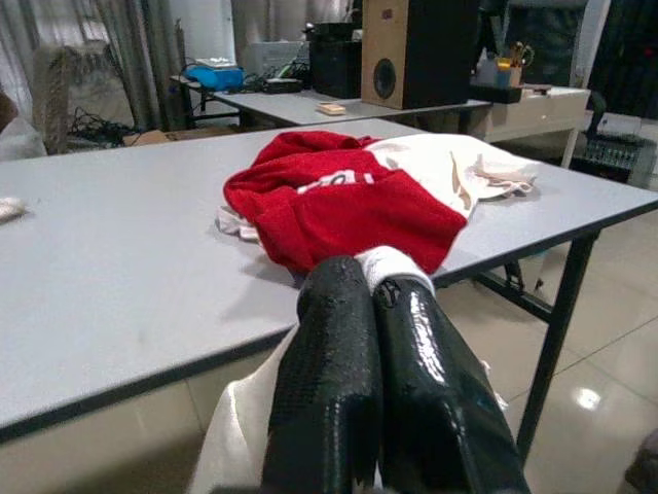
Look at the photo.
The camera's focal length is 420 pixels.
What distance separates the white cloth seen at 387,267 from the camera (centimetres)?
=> It's 8.8 cm away.
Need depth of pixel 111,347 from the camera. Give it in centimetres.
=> It's about 31.2 cm away.
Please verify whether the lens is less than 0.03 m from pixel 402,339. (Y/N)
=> N
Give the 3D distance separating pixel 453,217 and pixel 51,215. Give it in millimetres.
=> Somewhere around 491 mm.
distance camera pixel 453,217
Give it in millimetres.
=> 379 mm from the camera.
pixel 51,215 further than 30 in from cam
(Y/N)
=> N
